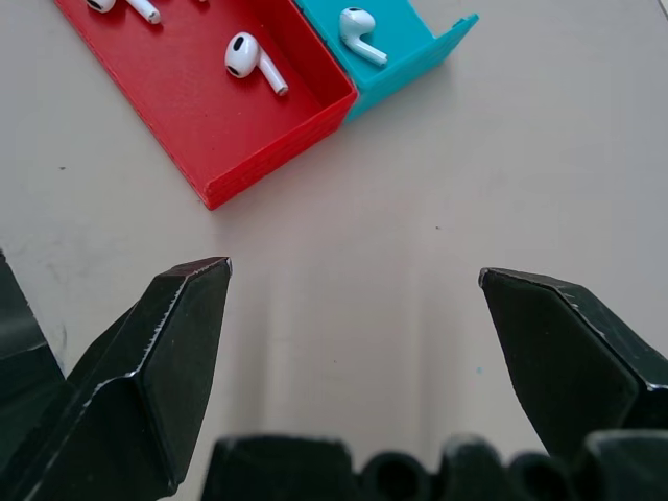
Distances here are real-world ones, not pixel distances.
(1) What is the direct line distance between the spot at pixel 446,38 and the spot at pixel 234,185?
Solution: approximately 11.4 centimetres
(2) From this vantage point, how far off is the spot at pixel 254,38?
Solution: approximately 17.8 centimetres
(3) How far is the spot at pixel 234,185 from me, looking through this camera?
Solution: approximately 16.1 centimetres
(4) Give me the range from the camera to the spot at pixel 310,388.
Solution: approximately 17.1 centimetres
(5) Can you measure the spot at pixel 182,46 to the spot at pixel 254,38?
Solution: approximately 3.3 centimetres
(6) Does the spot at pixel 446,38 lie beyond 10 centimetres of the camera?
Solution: yes
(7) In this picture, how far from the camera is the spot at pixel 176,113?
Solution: approximately 17.7 centimetres
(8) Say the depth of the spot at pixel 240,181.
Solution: approximately 16.3 centimetres
